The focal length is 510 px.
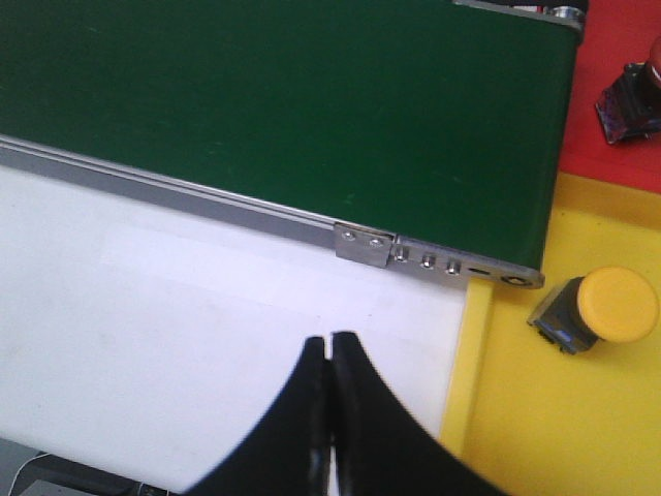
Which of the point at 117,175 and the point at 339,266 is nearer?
the point at 117,175

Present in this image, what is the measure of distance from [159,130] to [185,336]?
12.9 cm

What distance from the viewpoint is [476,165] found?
28.3cm

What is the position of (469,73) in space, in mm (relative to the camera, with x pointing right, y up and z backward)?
(83, 95, -299)

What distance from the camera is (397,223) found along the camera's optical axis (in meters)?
0.275

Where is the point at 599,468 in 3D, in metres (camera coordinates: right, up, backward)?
(0.158, -0.134, -0.297)

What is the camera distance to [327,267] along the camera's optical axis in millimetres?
339

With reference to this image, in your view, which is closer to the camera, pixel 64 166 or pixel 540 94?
pixel 540 94

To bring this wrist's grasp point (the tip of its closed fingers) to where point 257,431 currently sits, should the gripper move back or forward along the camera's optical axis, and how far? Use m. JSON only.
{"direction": "back", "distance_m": 0.040}

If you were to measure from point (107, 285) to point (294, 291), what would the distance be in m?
0.124

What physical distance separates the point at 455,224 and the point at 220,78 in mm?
162

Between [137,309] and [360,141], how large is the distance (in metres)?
0.181

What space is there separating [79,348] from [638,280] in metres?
0.325

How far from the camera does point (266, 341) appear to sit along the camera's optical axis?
12.80 inches

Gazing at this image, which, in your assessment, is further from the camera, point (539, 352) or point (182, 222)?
point (182, 222)

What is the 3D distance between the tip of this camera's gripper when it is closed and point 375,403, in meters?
0.035

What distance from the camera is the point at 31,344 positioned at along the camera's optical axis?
329 millimetres

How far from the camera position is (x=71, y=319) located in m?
0.333

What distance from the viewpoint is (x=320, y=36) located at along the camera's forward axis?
30.9 cm

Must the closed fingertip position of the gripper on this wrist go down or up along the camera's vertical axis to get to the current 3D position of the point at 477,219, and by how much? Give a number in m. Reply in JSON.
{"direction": "up", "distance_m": 0.041}

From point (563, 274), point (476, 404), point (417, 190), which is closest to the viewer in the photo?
point (417, 190)

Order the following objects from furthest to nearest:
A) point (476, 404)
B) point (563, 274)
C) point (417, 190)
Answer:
point (563, 274), point (476, 404), point (417, 190)

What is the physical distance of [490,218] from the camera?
274 millimetres

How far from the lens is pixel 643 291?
25.3 cm

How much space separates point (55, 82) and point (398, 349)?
264mm

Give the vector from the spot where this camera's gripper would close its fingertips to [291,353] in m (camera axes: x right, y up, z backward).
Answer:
(-0.025, -0.043, -0.206)

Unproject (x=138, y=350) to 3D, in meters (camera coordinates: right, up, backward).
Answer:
(-0.120, -0.073, -0.326)
